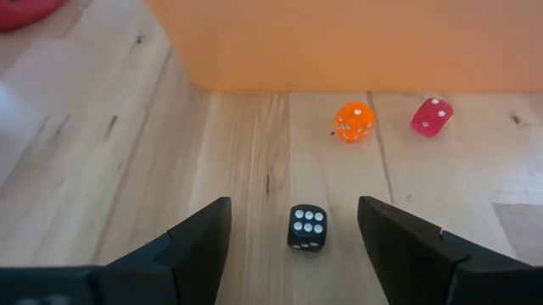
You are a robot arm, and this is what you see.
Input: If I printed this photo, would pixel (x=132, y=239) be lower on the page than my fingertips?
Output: yes
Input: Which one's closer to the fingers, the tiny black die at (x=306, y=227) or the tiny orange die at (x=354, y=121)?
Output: tiny black die
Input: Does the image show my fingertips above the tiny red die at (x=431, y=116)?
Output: no
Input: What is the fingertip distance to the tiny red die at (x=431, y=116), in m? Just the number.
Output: 0.08
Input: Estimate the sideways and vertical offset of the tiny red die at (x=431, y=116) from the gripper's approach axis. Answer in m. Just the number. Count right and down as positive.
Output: [0.07, -0.03]
